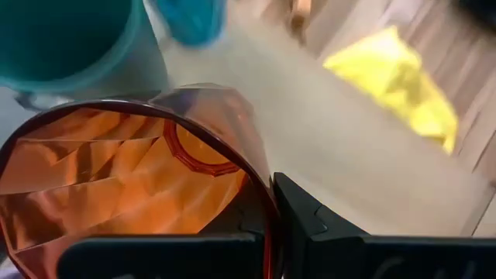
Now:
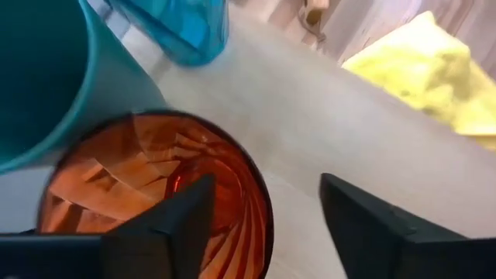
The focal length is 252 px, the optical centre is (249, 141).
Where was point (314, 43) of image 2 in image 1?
[297, 42]
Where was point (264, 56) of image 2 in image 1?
[255, 45]
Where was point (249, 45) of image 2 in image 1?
[242, 34]
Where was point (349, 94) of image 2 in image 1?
[321, 83]
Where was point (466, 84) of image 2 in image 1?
[417, 91]
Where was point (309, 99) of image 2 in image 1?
[289, 84]
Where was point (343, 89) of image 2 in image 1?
[317, 79]
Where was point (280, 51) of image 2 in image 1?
[268, 42]
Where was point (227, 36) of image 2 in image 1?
[225, 24]
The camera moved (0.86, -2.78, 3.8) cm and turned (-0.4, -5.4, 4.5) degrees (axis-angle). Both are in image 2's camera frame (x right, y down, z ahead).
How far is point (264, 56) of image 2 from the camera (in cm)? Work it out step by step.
Match in image 1: (255, 45)
Lens distortion: small
With the camera's turn undone = (255, 45) rotated by (0.4, 5.4, -4.5) degrees = (271, 41)
Disparity in y = 41 - 56 = -15 px
Pixels from centre = 41 - 141 = -100 px
Depth = (focal length × move down - pixels from centre × move ahead) / disparity = (252 × (-2.78) - (-100) × 3.8) / (-15) = (-700.56 - (-380)) / (-15) = -320.56 / (-15) = 21.4 cm
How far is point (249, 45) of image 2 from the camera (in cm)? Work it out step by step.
Match in image 1: (242, 34)
Lens distortion: small
With the camera's turn undone = (242, 34) rotated by (0.4, 5.4, -4.5) degrees = (257, 32)
Disparity in y = 32 - 45 = -13 px
Pixels from centre = 32 - 141 = -109 px
Depth = (focal length × move down - pixels from centre × move ahead) / disparity = (252 × (-2.78) - (-109) × 3.8) / (-13) = (-700.56 - (-414.2)) / (-13) = -286.36 / (-13) = 22.0 cm
